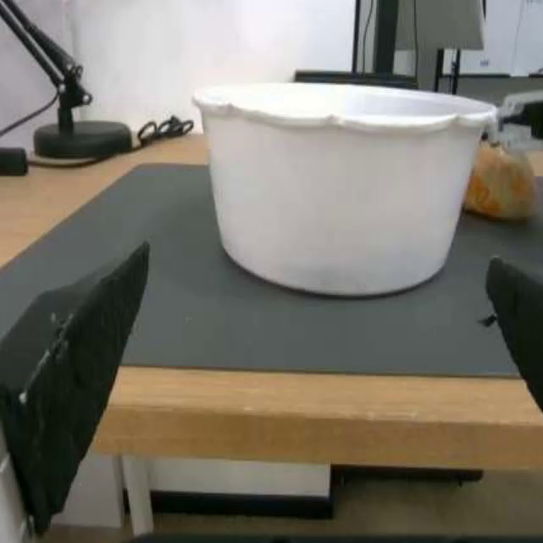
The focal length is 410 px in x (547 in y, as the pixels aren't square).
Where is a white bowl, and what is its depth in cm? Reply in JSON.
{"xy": [340, 180], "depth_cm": 25.5}
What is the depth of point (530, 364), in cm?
10.3
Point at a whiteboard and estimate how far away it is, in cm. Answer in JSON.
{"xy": [529, 36], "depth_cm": 264.1}
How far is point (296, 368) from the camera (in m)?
0.23
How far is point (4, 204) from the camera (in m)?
0.46
